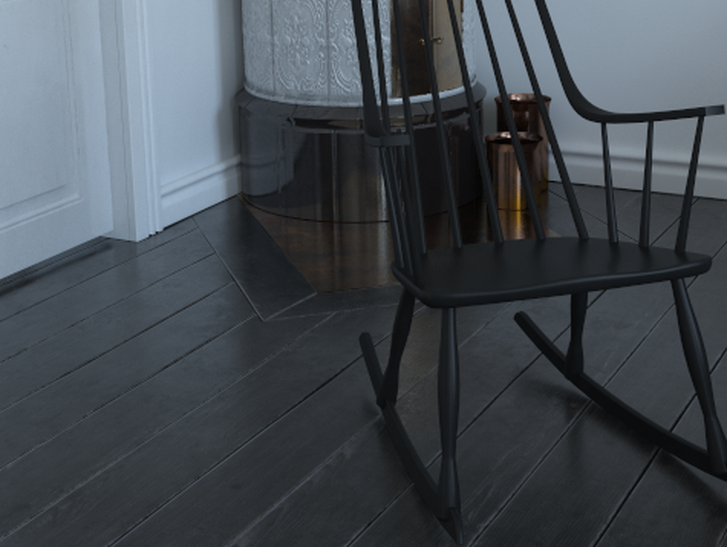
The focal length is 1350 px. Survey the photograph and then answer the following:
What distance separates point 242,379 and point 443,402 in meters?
0.75

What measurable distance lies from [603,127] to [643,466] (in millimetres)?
613

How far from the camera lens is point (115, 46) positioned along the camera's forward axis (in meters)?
3.59

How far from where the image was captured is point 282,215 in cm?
396

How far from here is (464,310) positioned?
3195 mm

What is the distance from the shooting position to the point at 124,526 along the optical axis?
228 cm

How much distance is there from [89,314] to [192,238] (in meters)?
0.62

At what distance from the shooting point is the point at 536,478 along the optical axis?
2409mm

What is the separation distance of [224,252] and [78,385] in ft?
2.95

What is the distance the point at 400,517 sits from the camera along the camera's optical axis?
229 cm

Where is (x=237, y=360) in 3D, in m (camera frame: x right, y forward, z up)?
(-0.27, 2.93, -0.18)

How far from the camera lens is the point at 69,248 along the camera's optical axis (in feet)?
11.9

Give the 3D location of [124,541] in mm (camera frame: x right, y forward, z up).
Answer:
(-387, 2232, -428)

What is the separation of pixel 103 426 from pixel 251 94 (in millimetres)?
1584

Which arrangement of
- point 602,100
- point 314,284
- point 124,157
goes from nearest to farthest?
1. point 314,284
2. point 124,157
3. point 602,100

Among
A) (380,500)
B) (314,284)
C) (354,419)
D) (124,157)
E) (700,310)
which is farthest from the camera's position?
(124,157)

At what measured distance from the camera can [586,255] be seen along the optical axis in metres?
2.42

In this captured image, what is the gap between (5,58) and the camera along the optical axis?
3.28m

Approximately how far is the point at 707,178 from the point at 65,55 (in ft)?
6.25

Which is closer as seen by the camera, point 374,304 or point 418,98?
point 374,304

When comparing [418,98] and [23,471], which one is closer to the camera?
[23,471]

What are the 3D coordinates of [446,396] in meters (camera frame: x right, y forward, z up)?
(0.13, 2.19, -0.19)

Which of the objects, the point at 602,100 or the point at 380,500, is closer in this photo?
the point at 380,500
